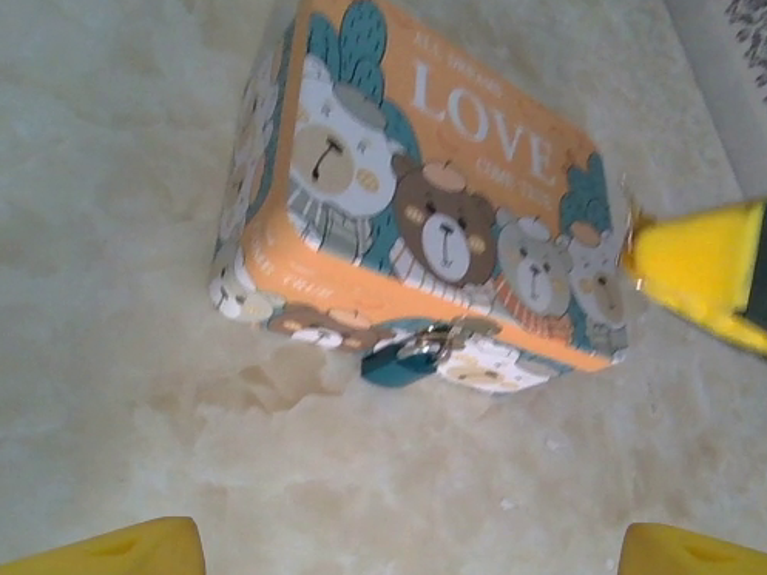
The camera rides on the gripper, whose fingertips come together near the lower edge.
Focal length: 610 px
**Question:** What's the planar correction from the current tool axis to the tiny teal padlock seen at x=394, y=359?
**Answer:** left by 0.007 metres / down by 0.052 metres

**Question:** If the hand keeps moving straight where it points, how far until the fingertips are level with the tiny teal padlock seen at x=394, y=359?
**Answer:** 0.156 metres

